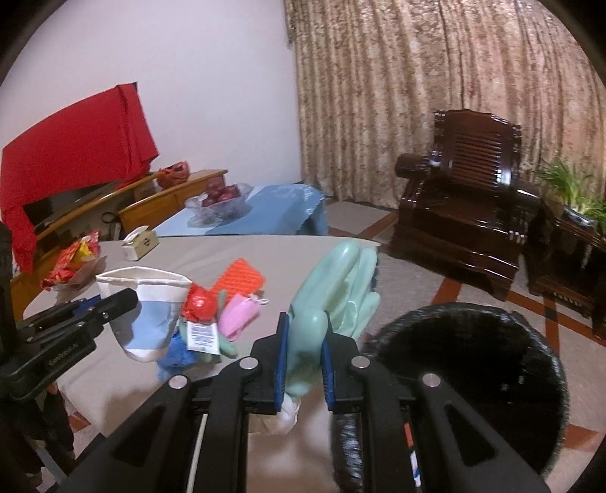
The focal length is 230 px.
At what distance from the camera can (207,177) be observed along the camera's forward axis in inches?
57.47

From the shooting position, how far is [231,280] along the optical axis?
39.5 cm

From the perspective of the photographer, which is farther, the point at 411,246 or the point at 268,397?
the point at 411,246

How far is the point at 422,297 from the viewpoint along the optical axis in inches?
41.29

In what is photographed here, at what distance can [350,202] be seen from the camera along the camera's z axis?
235.8 cm

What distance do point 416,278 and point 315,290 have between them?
4.049 feet

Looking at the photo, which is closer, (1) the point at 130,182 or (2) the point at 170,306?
(2) the point at 170,306

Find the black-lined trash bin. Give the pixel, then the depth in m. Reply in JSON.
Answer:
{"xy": [473, 379], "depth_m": 0.284}

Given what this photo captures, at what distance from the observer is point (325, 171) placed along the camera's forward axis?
2.448 m

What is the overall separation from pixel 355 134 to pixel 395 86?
64.9 cm

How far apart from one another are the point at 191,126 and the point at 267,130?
0.834m

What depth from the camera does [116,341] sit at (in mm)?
325

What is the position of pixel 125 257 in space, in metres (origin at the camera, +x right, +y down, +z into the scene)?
(-0.603, -0.004, 0.622)

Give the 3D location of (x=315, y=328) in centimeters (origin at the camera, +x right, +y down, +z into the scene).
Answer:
(0.6, 3.2, 10.4)

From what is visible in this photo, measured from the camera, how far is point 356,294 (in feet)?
0.437

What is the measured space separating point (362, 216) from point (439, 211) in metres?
0.953

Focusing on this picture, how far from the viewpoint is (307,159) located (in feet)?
8.317

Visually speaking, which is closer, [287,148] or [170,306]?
[170,306]

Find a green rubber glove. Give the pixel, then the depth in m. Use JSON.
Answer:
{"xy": [333, 288], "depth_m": 0.120}
